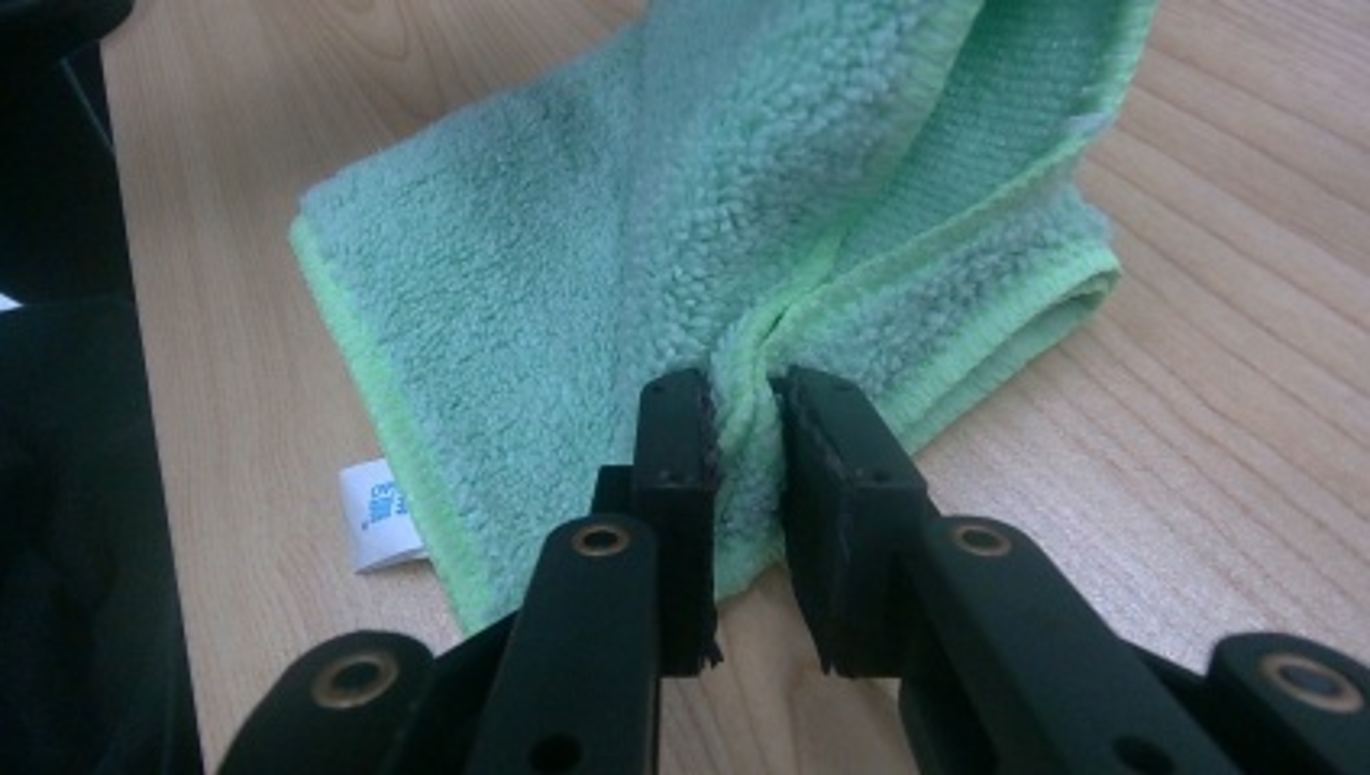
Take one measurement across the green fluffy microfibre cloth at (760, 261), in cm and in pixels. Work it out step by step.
True size: about 13.3 cm
Endpoints: (389, 463), (1139, 57)
Size in pixels = sqrt((1139 - 389)^2 + (463 - 57)^2) = 853 px
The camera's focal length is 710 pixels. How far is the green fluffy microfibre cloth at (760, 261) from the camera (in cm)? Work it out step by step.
Distance from the camera = focal length * true size / size in pixels = 710 * 13.3 / 853 = 11.1 cm
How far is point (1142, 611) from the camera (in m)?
0.099
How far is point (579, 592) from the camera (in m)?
0.062
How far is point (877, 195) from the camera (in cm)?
11.0
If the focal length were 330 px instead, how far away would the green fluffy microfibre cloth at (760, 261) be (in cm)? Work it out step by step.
Distance from the camera = focal length * true size / size in pixels = 330 * 13.3 / 853 = 5.1 cm
